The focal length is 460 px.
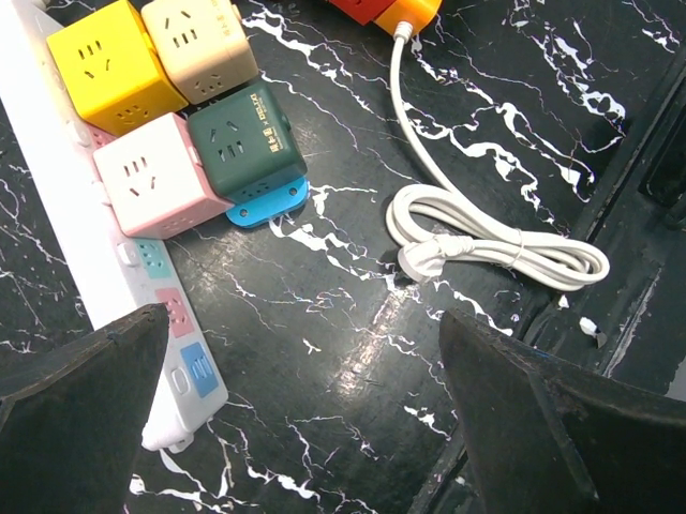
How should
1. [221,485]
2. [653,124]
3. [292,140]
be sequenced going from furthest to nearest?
[653,124]
[221,485]
[292,140]

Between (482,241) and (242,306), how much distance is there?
7.61 inches

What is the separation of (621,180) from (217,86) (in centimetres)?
35.5

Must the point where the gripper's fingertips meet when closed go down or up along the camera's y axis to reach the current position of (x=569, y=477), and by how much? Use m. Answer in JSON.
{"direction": "down", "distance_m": 0.017}

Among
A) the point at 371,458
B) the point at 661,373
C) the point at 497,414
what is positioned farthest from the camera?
the point at 661,373

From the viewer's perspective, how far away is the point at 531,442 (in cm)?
9.0

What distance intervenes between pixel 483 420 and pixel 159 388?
20.4 centimetres

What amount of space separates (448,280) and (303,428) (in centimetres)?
16.4

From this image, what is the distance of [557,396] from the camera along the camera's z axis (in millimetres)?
81

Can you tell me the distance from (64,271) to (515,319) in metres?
0.355

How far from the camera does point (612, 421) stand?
0.067 metres

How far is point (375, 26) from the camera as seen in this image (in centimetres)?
40.0

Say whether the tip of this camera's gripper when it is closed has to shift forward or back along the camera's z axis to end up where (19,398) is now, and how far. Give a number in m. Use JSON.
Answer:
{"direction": "back", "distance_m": 0.077}

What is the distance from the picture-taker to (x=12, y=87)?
0.264 metres

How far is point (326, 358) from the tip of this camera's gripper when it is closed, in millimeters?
216

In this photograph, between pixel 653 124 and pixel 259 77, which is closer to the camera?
pixel 259 77

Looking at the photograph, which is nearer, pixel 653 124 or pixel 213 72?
pixel 213 72

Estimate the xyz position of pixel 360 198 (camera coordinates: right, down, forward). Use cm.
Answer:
(1.4, -4.7, 37.8)

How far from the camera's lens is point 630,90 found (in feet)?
1.443

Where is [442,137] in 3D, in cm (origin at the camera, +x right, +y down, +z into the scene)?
(8.3, -10.1, 39.8)

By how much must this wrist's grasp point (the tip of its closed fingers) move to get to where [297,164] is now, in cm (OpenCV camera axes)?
(-1.6, -7.9, 15.0)

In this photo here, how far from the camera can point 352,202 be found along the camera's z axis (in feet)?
1.234

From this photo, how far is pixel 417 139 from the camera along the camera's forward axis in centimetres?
37.5

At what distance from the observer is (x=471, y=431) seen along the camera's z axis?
12.3cm

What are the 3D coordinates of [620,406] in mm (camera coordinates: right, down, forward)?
(42, 23, 73)

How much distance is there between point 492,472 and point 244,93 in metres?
0.253
